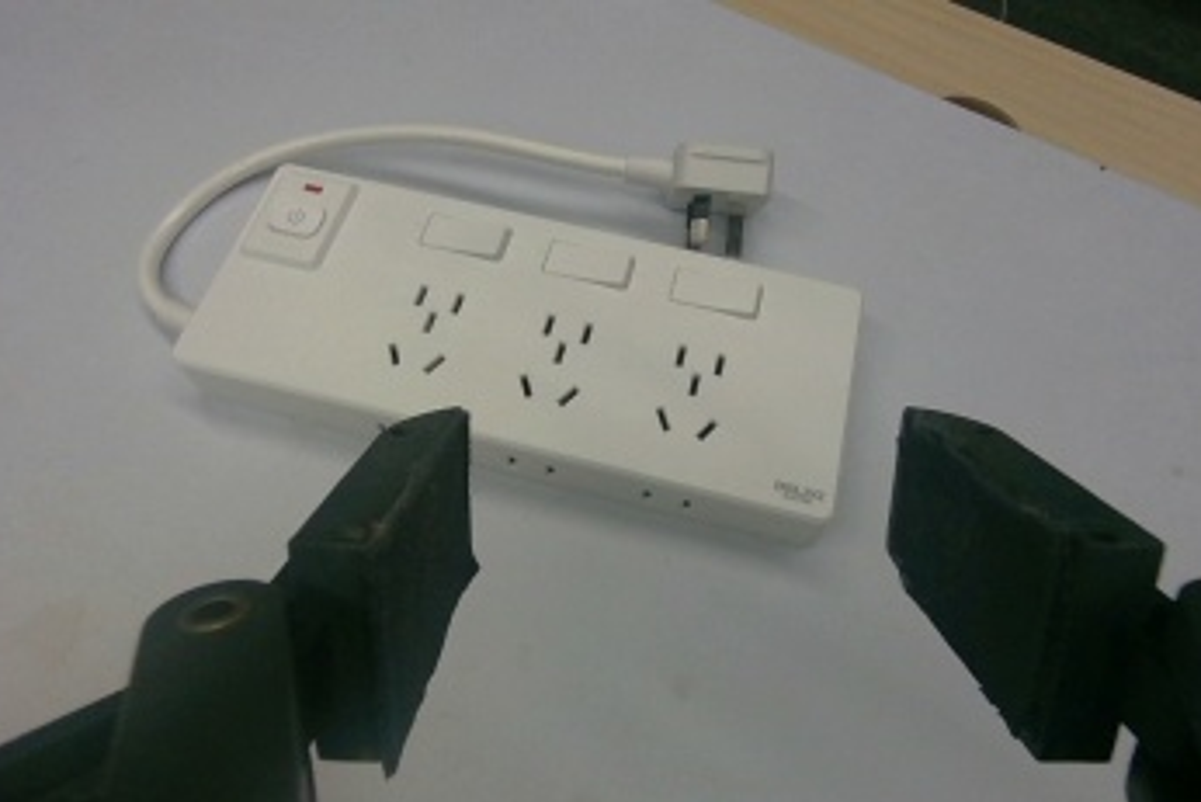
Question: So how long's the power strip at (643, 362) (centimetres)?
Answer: I'd say 21.1 cm.

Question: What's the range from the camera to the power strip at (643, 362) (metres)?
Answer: Looks like 0.241 m.

